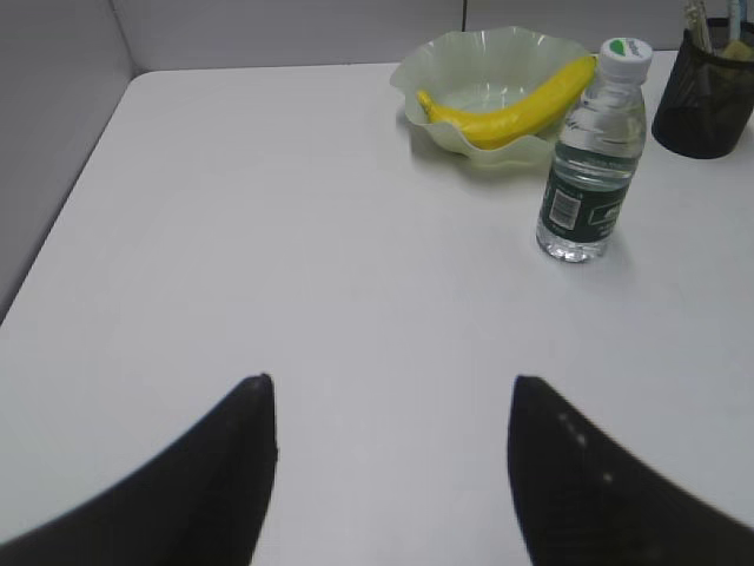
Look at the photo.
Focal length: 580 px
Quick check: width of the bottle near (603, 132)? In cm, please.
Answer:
5.6cm
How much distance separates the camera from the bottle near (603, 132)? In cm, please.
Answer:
39.0cm
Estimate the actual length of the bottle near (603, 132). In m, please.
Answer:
0.171m
